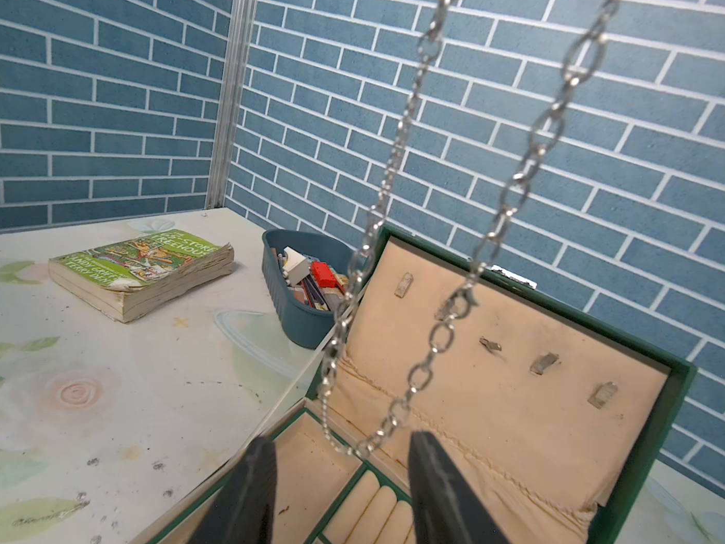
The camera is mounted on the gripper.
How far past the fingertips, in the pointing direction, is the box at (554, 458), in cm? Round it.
11 centimetres
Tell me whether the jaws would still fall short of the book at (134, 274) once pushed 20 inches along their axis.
nope
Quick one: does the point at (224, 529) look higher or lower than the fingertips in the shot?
lower
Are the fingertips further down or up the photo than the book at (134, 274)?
down
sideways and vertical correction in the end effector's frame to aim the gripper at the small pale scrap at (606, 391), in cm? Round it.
19 centimetres right, then 11 centimetres down
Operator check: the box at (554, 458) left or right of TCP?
right
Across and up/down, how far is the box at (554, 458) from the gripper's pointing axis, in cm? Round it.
16 centimetres right, then 16 centimetres down
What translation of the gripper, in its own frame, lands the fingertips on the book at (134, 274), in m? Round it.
0.26 metres left, then 0.14 metres down, then 0.32 metres forward
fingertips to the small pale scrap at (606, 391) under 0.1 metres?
nope
